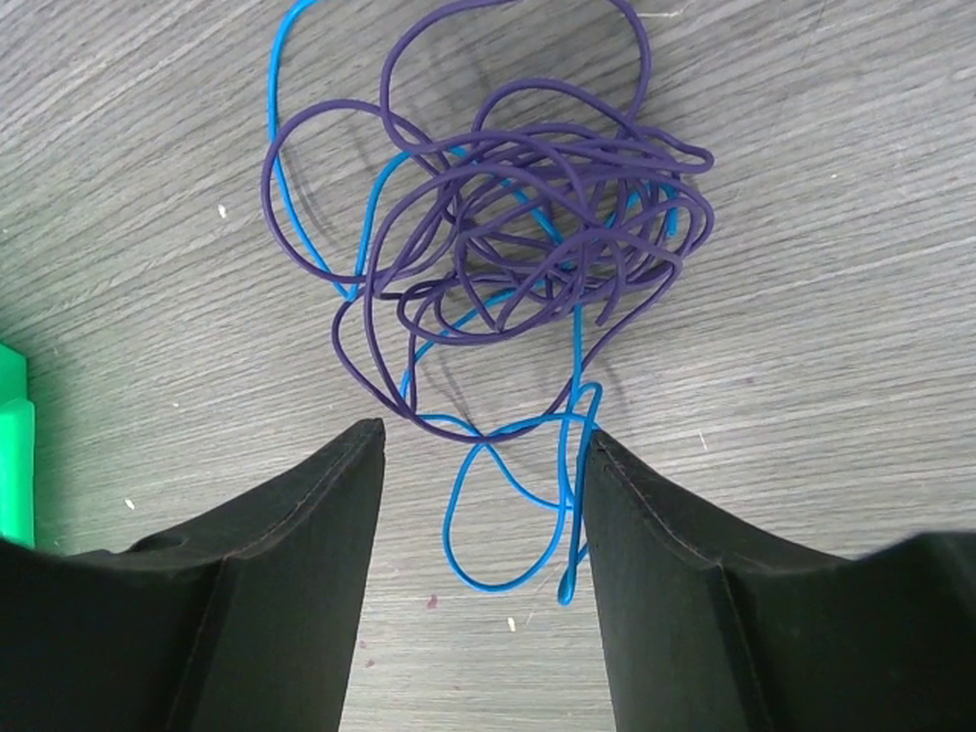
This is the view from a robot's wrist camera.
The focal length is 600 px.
The green divided tray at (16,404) is to the right of the end effector, true? Format: JSON

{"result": false}

Checking: how far is the green divided tray from my camera right now in inches? Format: JSON

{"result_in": 8.3}

